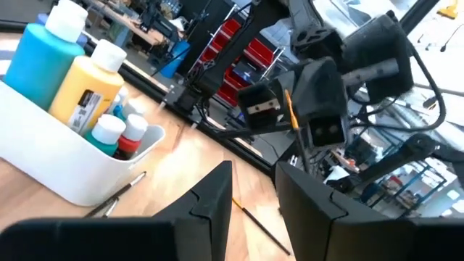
- If the yellow bottle located at column 92, row 83 is the target, is a rightward correction in the camera view the wrong move?
- Yes
- If one sentence says the blue bottle located at column 47, row 51 is not left of centre and another says the blue bottle located at column 47, row 51 is not right of centre, which sentence is correct, the second or the first?
- The second
- For the yellow bottle located at column 92, row 83 to switch to the other side of the gripper, must it move left or right in the camera's view?
- Right
